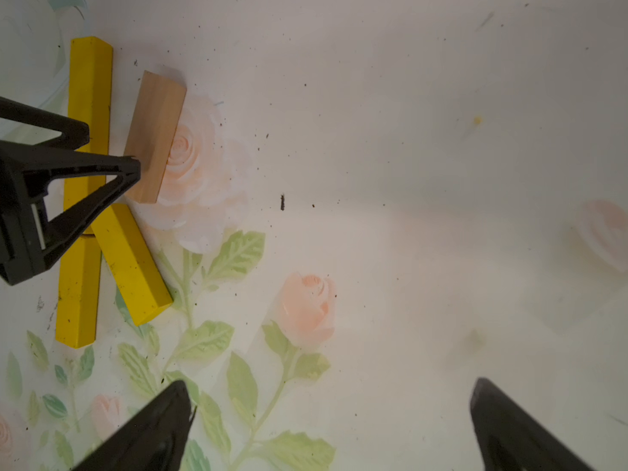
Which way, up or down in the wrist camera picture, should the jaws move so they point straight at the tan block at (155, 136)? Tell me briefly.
Camera frame says up.

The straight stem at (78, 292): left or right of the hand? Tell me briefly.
The answer is left.

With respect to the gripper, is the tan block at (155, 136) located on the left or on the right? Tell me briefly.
Left, no doubt.

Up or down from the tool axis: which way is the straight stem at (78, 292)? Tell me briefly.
Go down.

